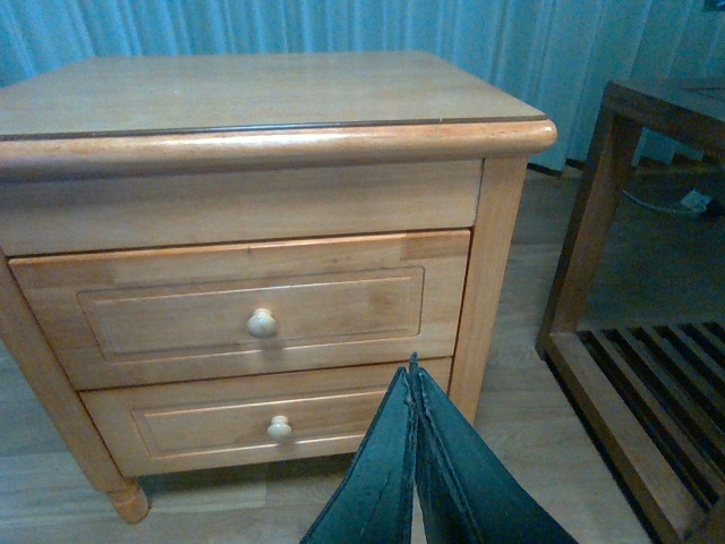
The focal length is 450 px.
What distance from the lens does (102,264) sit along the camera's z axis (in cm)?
35.8

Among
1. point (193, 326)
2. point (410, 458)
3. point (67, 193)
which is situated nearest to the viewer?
point (410, 458)

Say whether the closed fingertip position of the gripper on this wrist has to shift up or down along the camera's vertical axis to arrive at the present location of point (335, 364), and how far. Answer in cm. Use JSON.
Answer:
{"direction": "down", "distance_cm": 6.5}

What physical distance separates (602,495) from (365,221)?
54.2 centimetres

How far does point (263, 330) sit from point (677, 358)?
0.78 m

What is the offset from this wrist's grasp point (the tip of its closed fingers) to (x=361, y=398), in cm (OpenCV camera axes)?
(-0.9, 10.9, 38.9)

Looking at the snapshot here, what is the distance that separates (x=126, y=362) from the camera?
16.39 inches

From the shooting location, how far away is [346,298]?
40.8 centimetres

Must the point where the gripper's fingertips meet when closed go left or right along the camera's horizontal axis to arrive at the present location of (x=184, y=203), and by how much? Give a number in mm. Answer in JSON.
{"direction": "left", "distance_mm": 142}

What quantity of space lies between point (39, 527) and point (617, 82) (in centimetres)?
98.3

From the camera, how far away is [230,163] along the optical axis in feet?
1.04

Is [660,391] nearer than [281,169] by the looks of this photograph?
No

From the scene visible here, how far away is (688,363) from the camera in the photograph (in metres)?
0.81

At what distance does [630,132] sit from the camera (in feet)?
2.10

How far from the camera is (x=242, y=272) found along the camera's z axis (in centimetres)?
37.8

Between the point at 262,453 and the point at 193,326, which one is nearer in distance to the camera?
the point at 193,326

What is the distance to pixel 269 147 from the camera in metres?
0.31

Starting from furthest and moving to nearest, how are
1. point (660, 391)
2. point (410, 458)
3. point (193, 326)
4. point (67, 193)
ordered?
point (660, 391), point (193, 326), point (67, 193), point (410, 458)

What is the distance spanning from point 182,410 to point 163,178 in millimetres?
256

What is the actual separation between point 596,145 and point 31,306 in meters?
0.72

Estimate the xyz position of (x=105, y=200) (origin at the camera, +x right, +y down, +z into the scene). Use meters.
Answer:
(-0.189, -0.057, 0.328)

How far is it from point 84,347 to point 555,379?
28.64 inches

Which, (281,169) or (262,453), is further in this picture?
(262,453)

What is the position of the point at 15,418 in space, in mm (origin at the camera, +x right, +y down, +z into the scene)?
(-562, 229, 723)

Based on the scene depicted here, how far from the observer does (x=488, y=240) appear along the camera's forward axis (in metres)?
0.40

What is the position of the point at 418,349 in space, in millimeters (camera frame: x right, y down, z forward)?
(56, 73, 456)

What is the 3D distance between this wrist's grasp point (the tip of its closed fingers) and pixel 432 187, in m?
0.28
